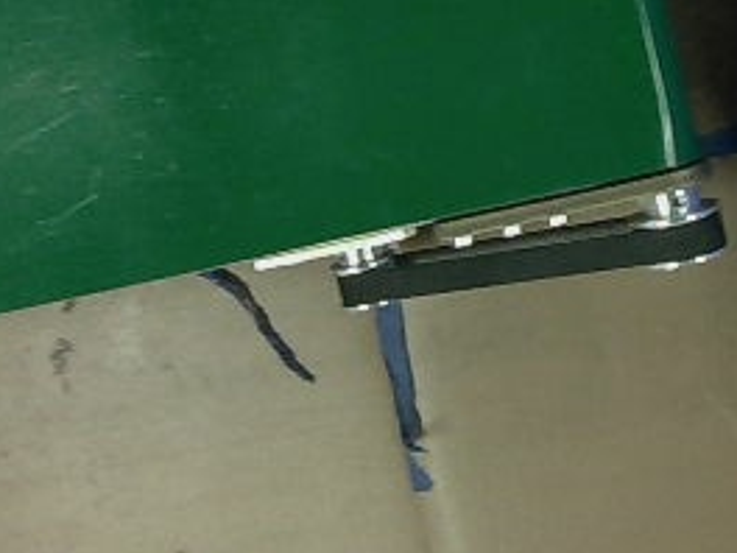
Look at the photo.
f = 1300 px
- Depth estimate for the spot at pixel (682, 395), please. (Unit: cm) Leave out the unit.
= 45.0
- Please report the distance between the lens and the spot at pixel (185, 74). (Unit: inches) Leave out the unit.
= 15.1
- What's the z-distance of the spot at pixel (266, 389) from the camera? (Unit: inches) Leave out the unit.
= 18.8
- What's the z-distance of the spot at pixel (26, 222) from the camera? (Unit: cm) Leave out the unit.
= 40.2
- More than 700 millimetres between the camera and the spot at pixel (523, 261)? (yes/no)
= No
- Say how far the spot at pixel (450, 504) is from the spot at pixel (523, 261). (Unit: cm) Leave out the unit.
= 12.5
